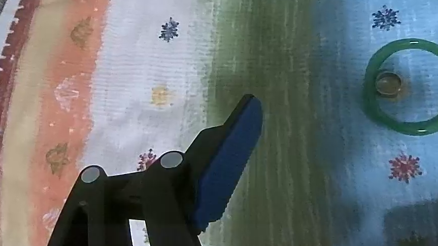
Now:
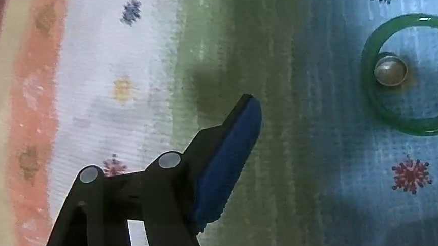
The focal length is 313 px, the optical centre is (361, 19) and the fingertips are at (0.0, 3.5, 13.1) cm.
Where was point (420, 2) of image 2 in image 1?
[413, 29]
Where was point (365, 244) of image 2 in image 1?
[365, 225]
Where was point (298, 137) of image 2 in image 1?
[313, 133]
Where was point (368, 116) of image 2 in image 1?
[369, 118]
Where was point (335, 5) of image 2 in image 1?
[343, 31]
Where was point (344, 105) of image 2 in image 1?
[350, 109]
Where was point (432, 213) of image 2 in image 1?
[422, 200]
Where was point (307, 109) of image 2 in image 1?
[320, 112]
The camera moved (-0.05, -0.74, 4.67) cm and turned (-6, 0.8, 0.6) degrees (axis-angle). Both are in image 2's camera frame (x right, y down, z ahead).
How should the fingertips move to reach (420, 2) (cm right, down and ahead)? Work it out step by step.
In image 1: (413, 29)
Lens distortion: too large to triangulate
Estimated depth ≈ 19.7 cm
Right of the camera = (x - centre x) * depth / focal length = (420 - 361) * 19.7 / 313 = 3.7 cm
Down from the camera = (y - centre y) * depth / focal length = (2 - 19) * 19.7 / 313 = -1.1 cm
From the fingertips = (right, down, depth) - fingertips = (3.7, -1.1, 19.7) - (0.0, 3.5, 13.1) = (3.7, -4.6, 6.6) cm
Would closing now pinch that exact spot? no
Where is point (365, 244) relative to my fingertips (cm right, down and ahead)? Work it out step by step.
In image 1: (365, 225)
Lens distortion: too large to triangulate
Estimated depth ≈ 13.6 cm
Right of the camera ≈ 0.2 cm
Down from the camera ≈ 12.1 cm
From the fingertips = (right, down, depth) - fingertips = (0.2, 12.1, 13.6) - (0.0, 3.5, 13.1) = (0.2, 8.6, 0.5) cm
Would closing now pinch that exact spot? no
